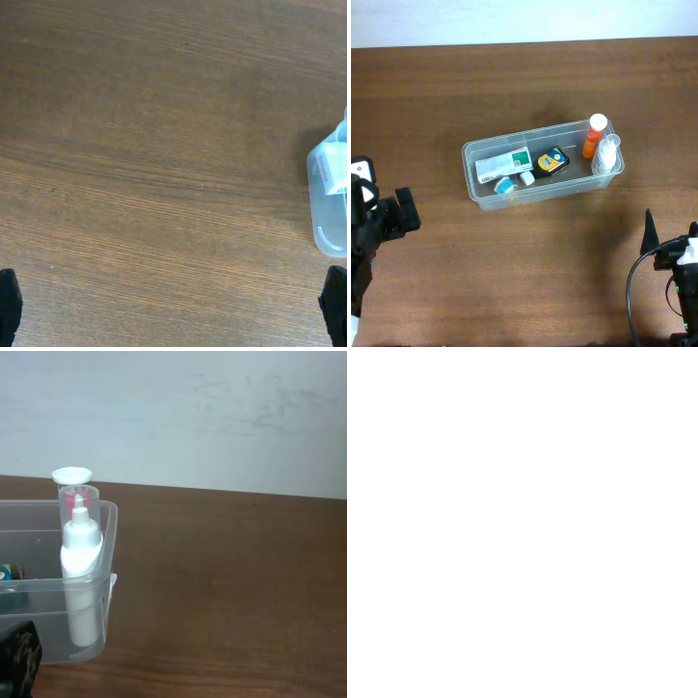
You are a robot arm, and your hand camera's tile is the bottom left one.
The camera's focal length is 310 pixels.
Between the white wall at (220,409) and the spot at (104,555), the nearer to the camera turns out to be the spot at (104,555).
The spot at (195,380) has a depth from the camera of 53 centimeters.
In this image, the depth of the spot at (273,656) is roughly 29 centimeters.
